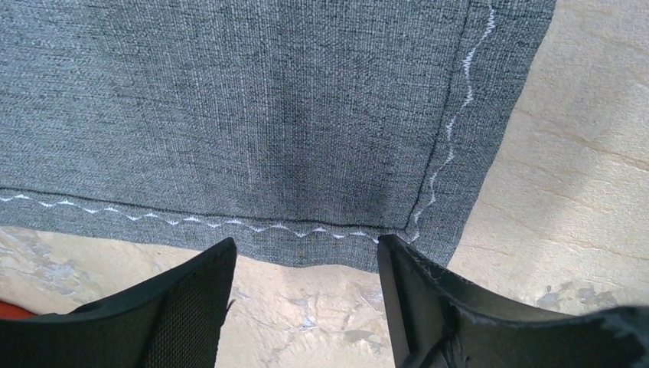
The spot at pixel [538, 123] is 0.00 m above the table.
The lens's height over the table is 0.12 m.
